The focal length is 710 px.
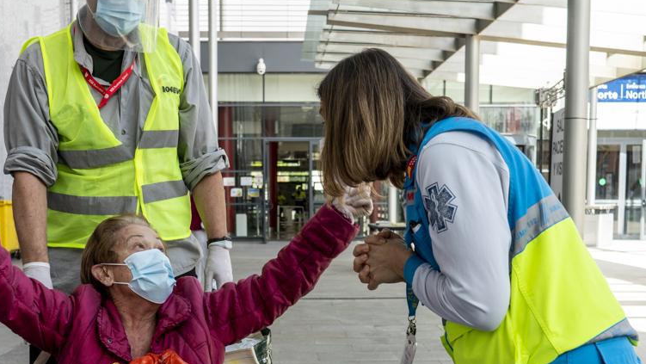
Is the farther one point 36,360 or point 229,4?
point 229,4

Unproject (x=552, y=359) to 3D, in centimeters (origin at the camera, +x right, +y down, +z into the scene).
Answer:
(54, 42, 169)

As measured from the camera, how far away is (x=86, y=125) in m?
2.43

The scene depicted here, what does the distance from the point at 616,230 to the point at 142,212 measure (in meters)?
17.5

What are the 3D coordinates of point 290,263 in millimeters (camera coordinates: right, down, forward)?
(-110, 274, 2368)

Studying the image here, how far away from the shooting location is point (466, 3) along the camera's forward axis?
29.0 ft

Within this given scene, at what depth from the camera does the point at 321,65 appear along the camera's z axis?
14715mm

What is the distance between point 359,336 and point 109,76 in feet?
16.4

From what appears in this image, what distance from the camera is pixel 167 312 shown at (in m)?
2.25

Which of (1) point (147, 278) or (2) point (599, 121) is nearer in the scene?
(1) point (147, 278)

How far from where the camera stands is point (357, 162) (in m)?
1.92

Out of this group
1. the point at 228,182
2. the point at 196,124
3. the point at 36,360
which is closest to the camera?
the point at 36,360

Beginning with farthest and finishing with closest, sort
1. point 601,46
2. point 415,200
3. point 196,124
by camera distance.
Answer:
1. point 601,46
2. point 196,124
3. point 415,200

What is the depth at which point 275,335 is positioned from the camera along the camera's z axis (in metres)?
7.13

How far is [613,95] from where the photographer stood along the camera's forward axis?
18.3 meters

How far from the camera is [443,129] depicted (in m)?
1.77

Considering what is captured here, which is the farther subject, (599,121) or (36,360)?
(599,121)

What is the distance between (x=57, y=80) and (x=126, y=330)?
91cm

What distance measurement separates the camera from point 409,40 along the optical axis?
11.1 metres

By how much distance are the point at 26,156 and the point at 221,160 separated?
78 cm

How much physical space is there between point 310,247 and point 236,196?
50.4 feet

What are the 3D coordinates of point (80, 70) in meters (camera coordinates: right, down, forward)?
(-0.87, -0.40, 2.50)

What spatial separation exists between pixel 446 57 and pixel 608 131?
8428 mm
